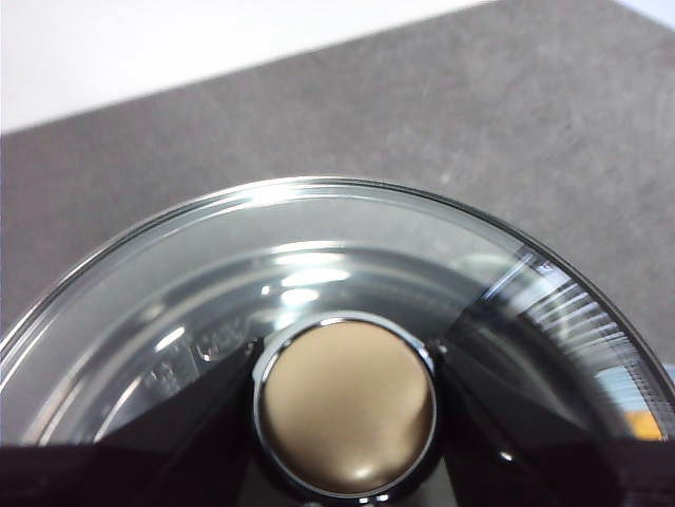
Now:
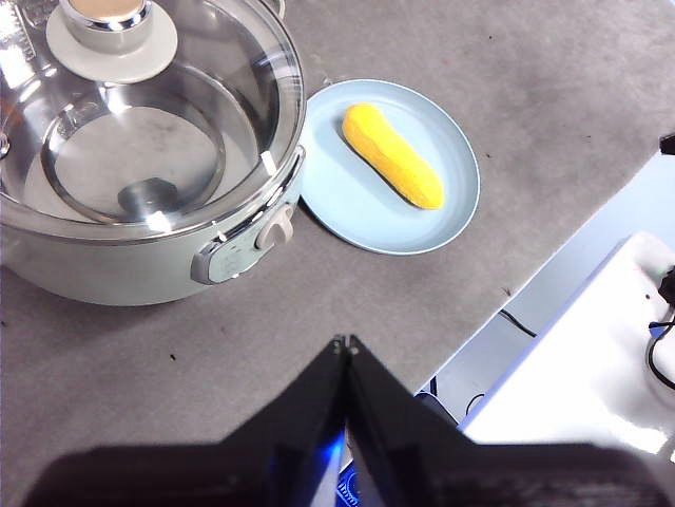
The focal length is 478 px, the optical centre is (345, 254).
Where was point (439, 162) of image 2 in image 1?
out of view
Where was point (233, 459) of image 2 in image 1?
on the gripper
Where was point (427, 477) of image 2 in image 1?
on the gripper
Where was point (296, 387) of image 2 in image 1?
on the gripper
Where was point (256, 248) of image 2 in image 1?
out of view
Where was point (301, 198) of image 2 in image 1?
out of view
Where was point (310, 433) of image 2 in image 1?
on the gripper
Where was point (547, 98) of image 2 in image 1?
out of view
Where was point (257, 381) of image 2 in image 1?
out of view
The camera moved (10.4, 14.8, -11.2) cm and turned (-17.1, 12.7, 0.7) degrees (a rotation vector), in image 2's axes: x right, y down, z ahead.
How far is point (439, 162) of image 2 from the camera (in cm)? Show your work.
In image 1: out of view, so can't triangulate
Depth by eye ≈ 50.8 cm
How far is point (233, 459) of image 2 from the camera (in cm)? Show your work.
In image 1: it moves with the camera, so can't triangulate
Depth by eye ≈ 5.5 cm
